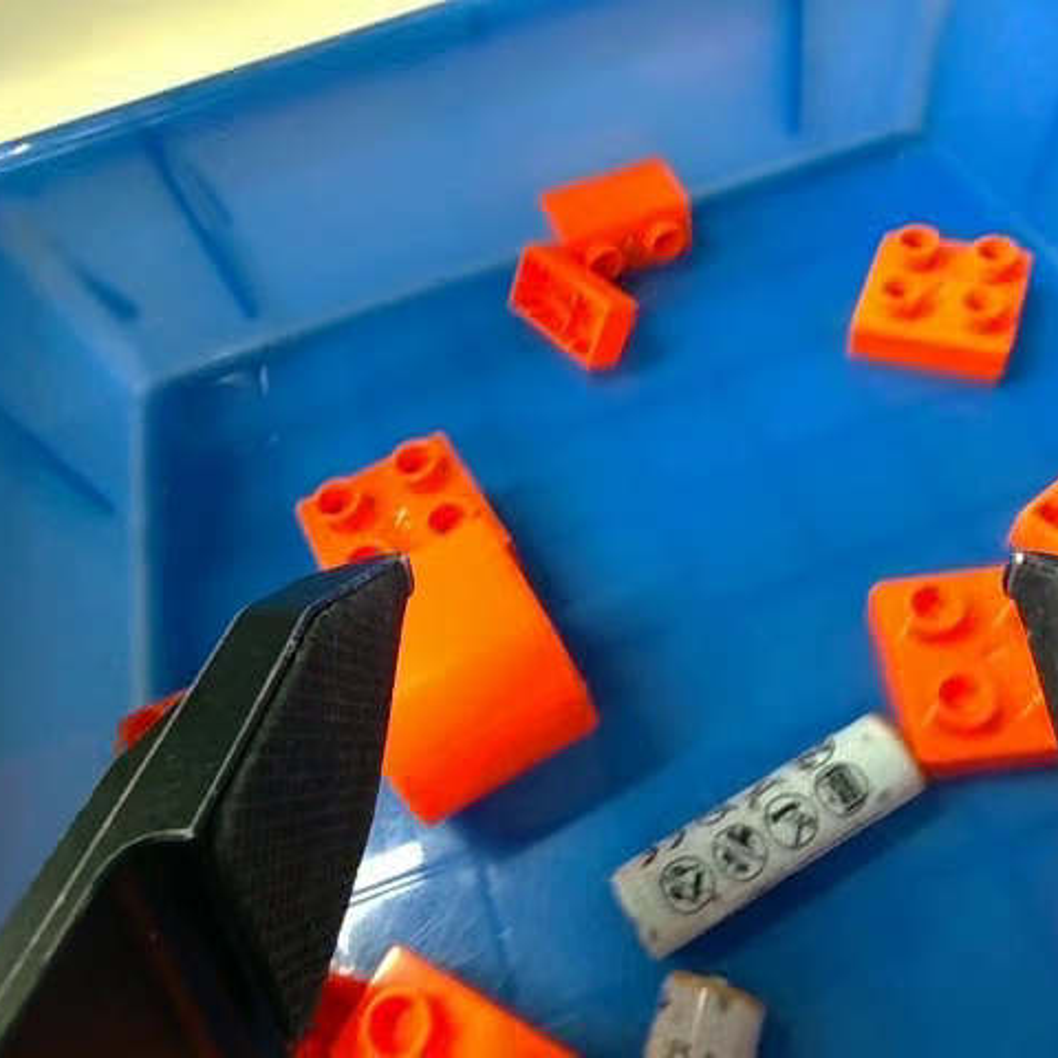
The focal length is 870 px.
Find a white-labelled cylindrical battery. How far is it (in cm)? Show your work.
Location: (726, 858)
Opposite edges: (631, 919), (904, 745)
Size in the image = √((904 − 631)² + (919 − 745)²) = 324 px
Physical size ≈ 4.9 cm
Distance = focal length × physical size ÷ size in the image = 870 × 4.9 ÷ 324 = 13.2 cm
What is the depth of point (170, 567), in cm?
18.4
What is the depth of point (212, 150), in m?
0.182
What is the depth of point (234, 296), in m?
0.205
